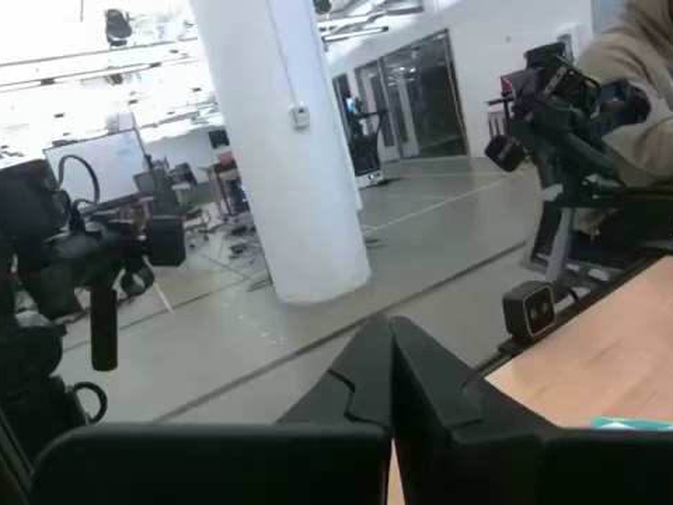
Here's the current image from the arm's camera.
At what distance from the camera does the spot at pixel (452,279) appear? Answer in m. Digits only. 2.456
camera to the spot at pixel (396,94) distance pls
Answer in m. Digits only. 4.505
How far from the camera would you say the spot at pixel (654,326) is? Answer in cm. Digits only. 43.0
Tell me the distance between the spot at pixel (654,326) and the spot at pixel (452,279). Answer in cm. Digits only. 205.3
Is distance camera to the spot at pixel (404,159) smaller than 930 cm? yes
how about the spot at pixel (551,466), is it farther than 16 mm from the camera yes
